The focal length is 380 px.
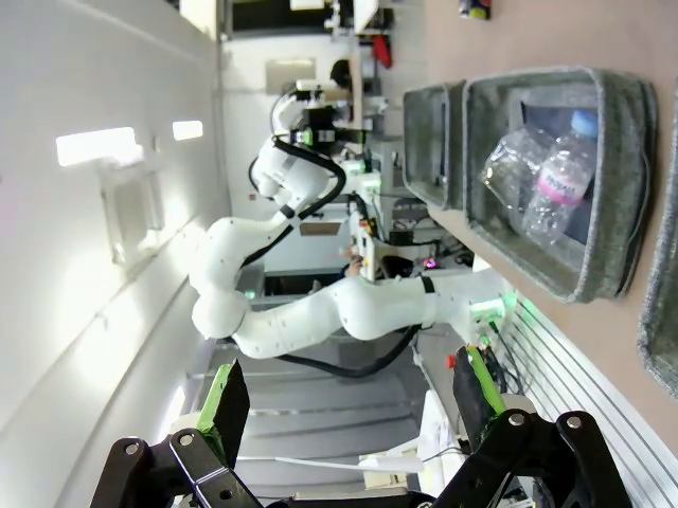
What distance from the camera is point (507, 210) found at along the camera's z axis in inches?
21.28

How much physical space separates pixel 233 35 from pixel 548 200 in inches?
242.62

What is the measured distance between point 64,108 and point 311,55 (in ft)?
13.69

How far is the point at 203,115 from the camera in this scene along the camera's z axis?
15.987 feet

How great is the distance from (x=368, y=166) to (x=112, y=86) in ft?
6.90

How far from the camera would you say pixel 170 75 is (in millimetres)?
3624

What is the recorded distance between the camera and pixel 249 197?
20.092ft

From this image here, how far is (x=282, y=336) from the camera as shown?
2.642 ft

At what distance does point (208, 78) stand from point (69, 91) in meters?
3.54

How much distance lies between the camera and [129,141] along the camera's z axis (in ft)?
8.99

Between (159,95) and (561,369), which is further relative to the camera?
(159,95)

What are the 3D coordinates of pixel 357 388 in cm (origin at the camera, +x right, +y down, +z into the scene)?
(22.4, 136.4, 408.9)

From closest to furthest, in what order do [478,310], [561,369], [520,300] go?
[561,369] < [520,300] < [478,310]

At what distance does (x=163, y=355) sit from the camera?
3.15m

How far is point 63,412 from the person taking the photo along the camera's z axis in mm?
1677

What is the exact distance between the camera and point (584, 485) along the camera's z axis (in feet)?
0.22

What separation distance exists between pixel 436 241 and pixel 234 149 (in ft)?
14.13

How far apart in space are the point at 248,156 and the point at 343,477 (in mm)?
4800

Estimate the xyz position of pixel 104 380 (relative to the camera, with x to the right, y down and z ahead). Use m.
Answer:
(-1.532, 0.765, 2.148)

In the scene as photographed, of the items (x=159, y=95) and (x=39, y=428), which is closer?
(x=39, y=428)

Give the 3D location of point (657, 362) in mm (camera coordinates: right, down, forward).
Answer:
(224, 69, 197)

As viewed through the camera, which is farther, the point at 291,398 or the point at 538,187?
the point at 291,398

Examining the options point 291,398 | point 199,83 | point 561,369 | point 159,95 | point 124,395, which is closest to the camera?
point 561,369
